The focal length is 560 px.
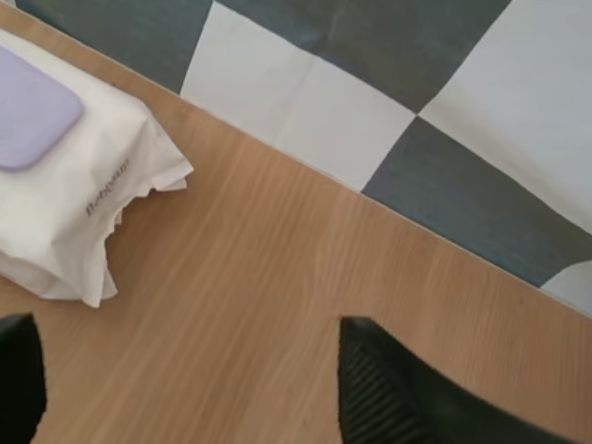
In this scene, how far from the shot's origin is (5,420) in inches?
3.92

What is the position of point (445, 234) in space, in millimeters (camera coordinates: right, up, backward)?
(112, -9, -435)

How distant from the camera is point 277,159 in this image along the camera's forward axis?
419 mm

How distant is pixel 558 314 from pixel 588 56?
0.741ft

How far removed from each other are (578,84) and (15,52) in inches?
11.96

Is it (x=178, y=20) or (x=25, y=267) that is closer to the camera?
(x=25, y=267)

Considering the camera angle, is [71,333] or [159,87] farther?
[159,87]

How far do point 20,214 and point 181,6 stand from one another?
0.608 feet

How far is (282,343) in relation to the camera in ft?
1.16

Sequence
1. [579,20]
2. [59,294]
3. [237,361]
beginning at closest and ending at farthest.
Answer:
[579,20]
[59,294]
[237,361]

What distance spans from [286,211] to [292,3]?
14.1cm

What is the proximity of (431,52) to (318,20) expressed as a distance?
72 mm

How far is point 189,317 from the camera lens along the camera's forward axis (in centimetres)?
34.0

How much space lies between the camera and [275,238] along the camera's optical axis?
0.39 meters

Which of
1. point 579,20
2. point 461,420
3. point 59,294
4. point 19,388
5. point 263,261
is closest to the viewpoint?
point 461,420

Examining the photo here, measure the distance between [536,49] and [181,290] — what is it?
0.24 m

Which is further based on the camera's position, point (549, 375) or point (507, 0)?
point (549, 375)

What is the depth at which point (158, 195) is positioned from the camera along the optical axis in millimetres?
372

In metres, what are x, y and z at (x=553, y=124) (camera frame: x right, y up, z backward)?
(0.143, 0.055, -0.319)

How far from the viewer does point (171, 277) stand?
0.35 meters

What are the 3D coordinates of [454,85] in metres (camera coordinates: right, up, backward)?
(0.091, 0.080, -0.329)

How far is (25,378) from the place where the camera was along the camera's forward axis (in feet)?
0.35

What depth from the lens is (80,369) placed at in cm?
30.5
